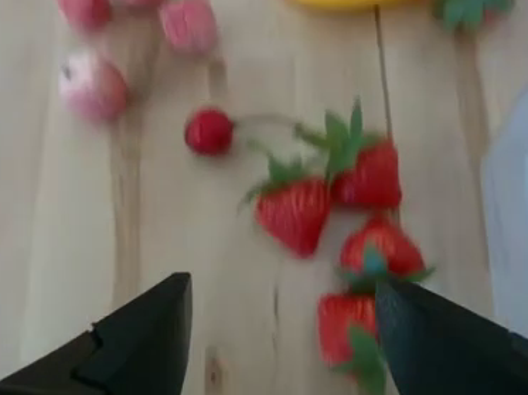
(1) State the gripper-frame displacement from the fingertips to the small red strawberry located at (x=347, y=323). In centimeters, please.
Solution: right 2.9 cm, down 4.2 cm, forward 5.1 cm
